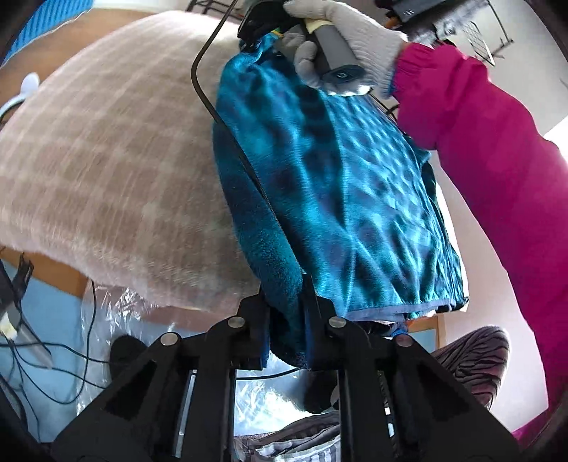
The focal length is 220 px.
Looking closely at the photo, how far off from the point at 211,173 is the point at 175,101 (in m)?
0.10

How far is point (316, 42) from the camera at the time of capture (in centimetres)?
16.5

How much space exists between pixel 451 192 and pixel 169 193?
1.71 metres

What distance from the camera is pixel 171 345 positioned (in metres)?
0.06

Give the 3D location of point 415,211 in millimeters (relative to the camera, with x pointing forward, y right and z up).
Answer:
(353, 242, 32)

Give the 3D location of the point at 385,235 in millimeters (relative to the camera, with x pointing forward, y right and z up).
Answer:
(250, 125, -7)

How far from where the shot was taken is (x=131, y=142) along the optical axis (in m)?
0.14

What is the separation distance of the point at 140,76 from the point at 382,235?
13.83 inches

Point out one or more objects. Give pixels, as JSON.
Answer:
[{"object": "teal plaid fleece garment", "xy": [341, 185]}]

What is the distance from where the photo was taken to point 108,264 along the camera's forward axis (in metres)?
0.10

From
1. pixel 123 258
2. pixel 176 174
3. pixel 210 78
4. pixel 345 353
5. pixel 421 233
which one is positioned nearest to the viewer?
pixel 345 353

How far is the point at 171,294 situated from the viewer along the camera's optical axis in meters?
0.12

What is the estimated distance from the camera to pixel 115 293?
0.979 feet

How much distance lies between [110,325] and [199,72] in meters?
0.44

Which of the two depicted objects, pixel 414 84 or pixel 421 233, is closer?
pixel 414 84

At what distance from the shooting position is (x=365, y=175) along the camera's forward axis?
0.931ft

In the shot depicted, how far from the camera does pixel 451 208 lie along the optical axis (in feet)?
3.95

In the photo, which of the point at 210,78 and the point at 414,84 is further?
the point at 210,78
